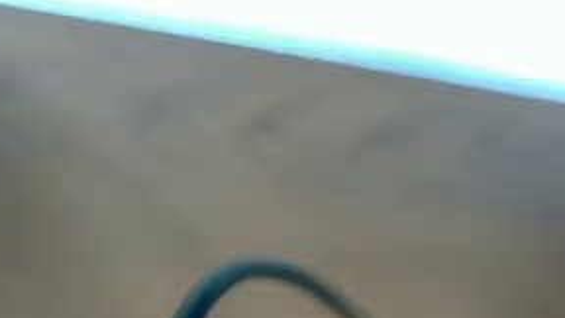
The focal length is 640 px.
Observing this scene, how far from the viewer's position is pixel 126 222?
0.409 m

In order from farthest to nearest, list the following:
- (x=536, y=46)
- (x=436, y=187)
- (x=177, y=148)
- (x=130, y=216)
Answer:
(x=536, y=46) > (x=436, y=187) > (x=177, y=148) > (x=130, y=216)

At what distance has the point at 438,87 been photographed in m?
0.657

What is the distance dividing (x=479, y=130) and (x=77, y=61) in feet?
1.276

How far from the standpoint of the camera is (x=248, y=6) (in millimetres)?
534

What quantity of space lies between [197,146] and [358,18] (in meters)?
0.199

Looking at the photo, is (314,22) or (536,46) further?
(536,46)

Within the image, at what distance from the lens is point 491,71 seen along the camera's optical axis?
690 mm

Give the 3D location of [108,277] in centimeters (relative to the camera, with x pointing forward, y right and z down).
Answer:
(38.3, -10.8, 7.4)

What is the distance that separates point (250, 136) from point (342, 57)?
15.2 cm

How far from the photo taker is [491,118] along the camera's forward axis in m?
0.670

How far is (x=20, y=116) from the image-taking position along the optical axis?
41.0 cm

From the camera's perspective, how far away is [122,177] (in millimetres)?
426

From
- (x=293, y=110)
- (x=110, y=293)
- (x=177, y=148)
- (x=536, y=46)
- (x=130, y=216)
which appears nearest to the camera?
(x=110, y=293)

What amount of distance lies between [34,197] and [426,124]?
1.215 feet

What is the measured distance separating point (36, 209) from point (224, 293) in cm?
13.4

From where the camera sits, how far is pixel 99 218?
0.401 m

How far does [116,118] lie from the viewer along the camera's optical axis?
449 mm

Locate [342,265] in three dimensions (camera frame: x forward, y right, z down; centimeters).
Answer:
(48.0, 4.1, 7.8)

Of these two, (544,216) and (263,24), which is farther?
(544,216)

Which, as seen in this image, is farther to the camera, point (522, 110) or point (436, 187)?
point (522, 110)

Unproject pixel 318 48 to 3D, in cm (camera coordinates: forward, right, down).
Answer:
(59.6, 2.9, -10.0)
